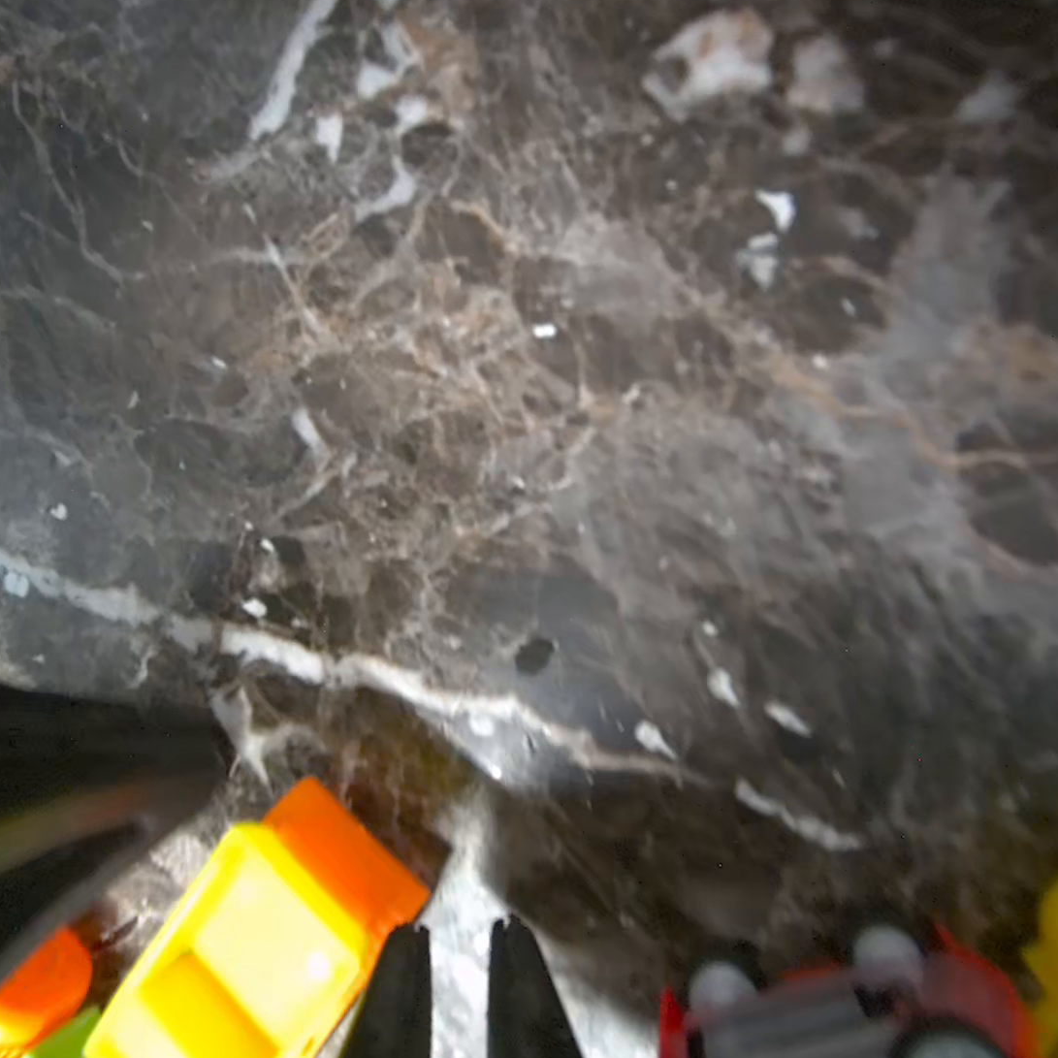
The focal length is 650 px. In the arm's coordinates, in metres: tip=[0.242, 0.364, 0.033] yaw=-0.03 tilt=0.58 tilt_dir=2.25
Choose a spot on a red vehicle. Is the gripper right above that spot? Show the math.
Red vehicle: at (881, 1046)
Spot straight below the gripper: (496, 886)
Offset right in the picture ≈ 0.053 m
Offset up in the picture ≈ 0.002 m
Picture right, in the arm's axes = (cos(yaw), sin(yaw)) = (cos(-0.03), sin(-0.03)) = (1.000, -0.030)
Picture up, in the arm's axes = (-sin(yaw), cos(yaw)) = (0.030, 1.000)
Move = offset right × picture right + offset up × picture up = 0.053 × (1.000, -0.030) + 0.002 × (0.030, 1.000) = (0.053, 0.000) m
Goal = tip + move = (0.242, 0.364) + (0.053, 0.000) = (0.295, 0.364) m
Length of the move = √(0.053² + 0.000²) = 0.053 m
Lined up (within 0.02 m)? 0.053 ≥ 0.02, so no
